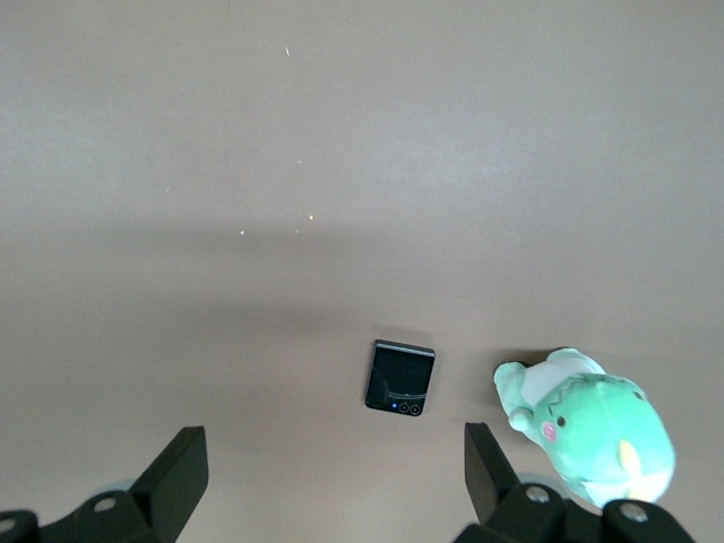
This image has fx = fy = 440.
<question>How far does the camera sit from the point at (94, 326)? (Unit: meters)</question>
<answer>0.535</answer>
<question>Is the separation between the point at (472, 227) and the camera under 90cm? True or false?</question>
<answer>true</answer>
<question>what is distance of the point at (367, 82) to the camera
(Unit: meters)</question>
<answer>0.471</answer>
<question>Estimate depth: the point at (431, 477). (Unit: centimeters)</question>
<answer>55.5</answer>
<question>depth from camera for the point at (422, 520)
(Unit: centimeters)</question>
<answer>56.7</answer>
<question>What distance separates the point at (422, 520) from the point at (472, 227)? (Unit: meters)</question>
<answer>0.384</answer>
